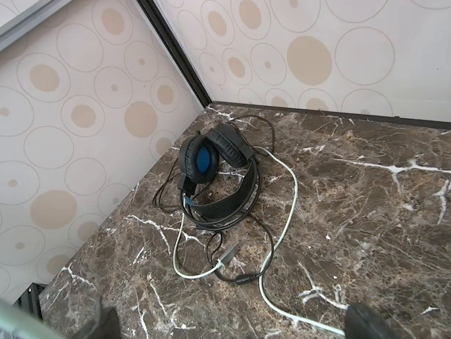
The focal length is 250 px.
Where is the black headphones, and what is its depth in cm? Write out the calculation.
Pixel: (201, 150)
Opposite edges: (199, 133), (236, 213)
Span in the image = sqrt((236 - 199)^2 + (213 - 133)^2) = 88 px
True span ≈ 18.8 cm
Distance = focal length * true span / span in the image = 250 * 18.8 / 88 = 53.4 cm
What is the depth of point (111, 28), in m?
0.663
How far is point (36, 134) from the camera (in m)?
0.608
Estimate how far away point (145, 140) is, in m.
0.794
